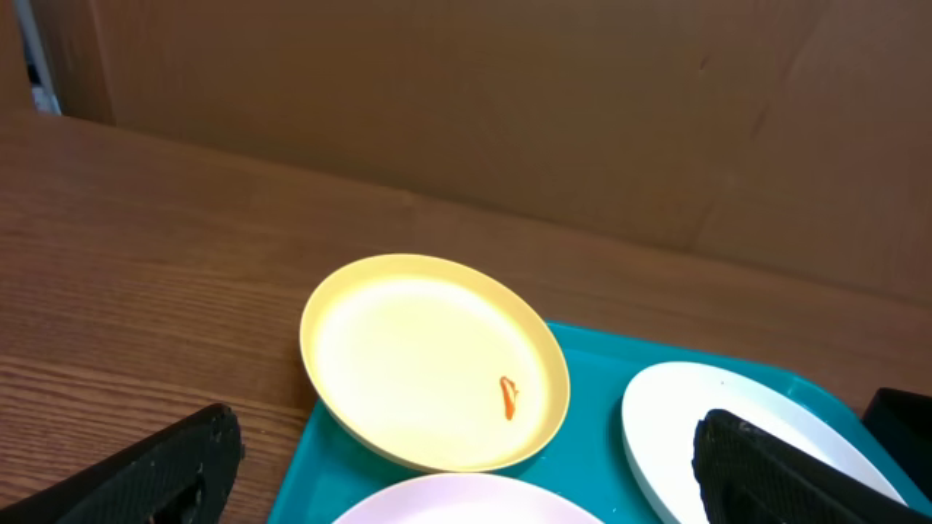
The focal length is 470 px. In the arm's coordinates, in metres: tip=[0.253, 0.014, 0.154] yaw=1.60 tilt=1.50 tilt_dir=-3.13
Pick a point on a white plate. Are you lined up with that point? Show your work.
White plate: pixel (452, 497)
Going straight down, the gripper lands: below the picture
Offset right in the picture ≈ 0.027 m
Offset up in the picture ≈ 0.083 m
Picture right, in the arm's axes = (cos(yaw), sin(yaw)) = (cos(1.60), sin(1.60)) = (-0.029, 1.000)
Picture up, in the arm's axes = (-sin(yaw), cos(yaw)) = (-1.000, -0.029)
Move = offset right · picture right + offset up · picture up = 0.027 · (-0.029, 1.000) + 0.083 · (-1.000, -0.029) = (-0.084, 0.025) m
Goal = tip + move = (0.253, 0.014) + (-0.084, 0.025) = (0.169, 0.039) m
Distance to move = √((-0.084)² + 0.025²) = 0.088 m
Lined up (within 0.02 m)? 0.088 ≥ 0.02, so no
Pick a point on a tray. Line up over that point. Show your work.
Tray: pixel (338, 472)
Going straight down, the gripper lands: below the picture
Offset right in the picture ≈ -0.033 m
Offset up in the picture ≈ 0.100 m
Picture right, in the arm's axes = (cos(yaw), sin(yaw)) = (cos(1.60), sin(1.60)) = (-0.029, 1.000)
Picture up, in the arm's axes = (-sin(yaw), cos(yaw)) = (-1.000, -0.029)
Move = offset right · picture right + offset up · picture up = -0.033 · (-0.029, 1.000) + 0.100 · (-1.000, -0.029) = (-0.099, -0.036) m
Goal = tip + move = (0.253, 0.014) + (-0.099, -0.036) = (0.154, -0.022) m
Distance to move = √((-0.099)² + (-0.036)²) = 0.105 m
Lined up to begin with (within 0.02 m)? 0.105 ≥ 0.02, so no
